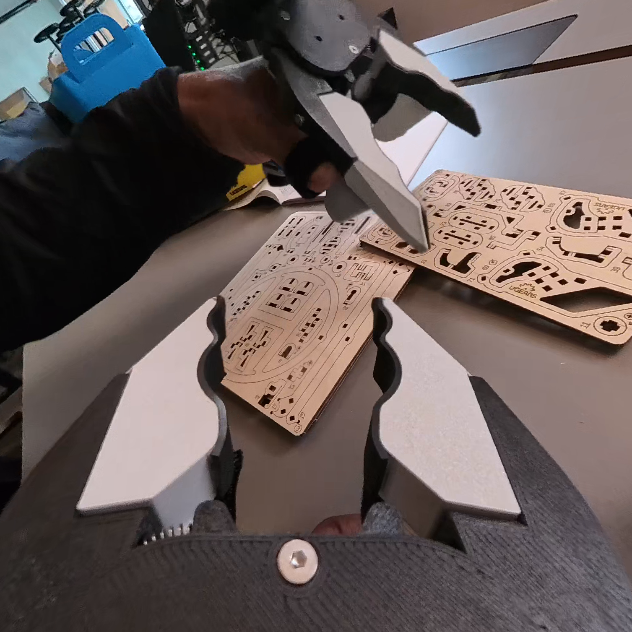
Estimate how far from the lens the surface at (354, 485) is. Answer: Maybe 6.3in.
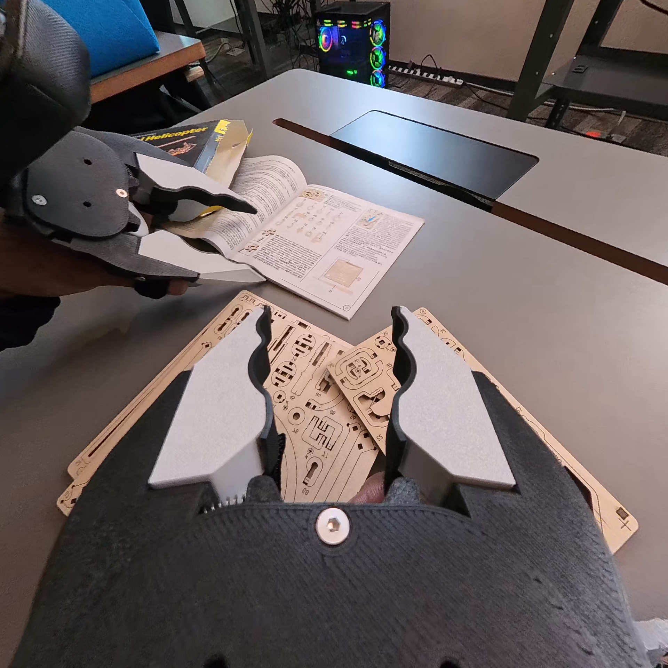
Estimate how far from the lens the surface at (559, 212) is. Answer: Maybe 10.6in.
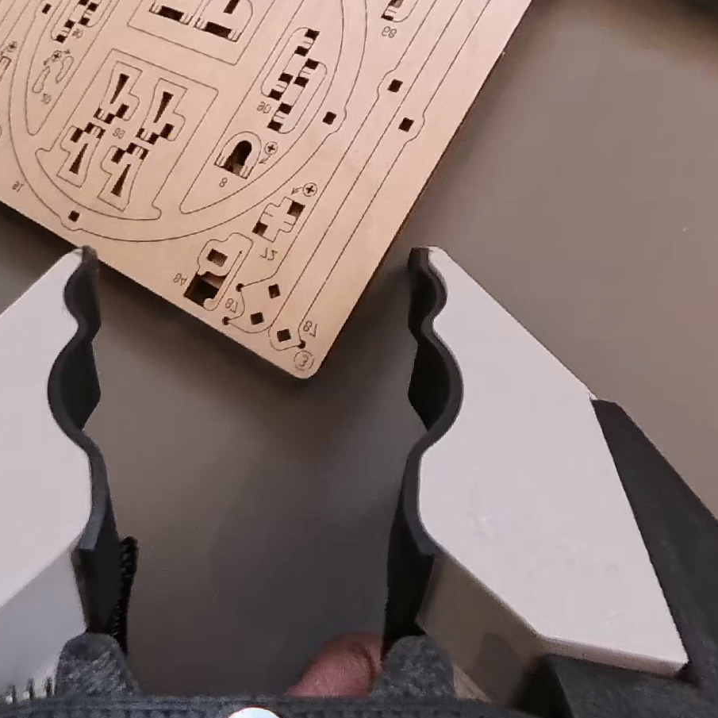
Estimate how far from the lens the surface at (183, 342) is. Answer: Maybe 6.4in.
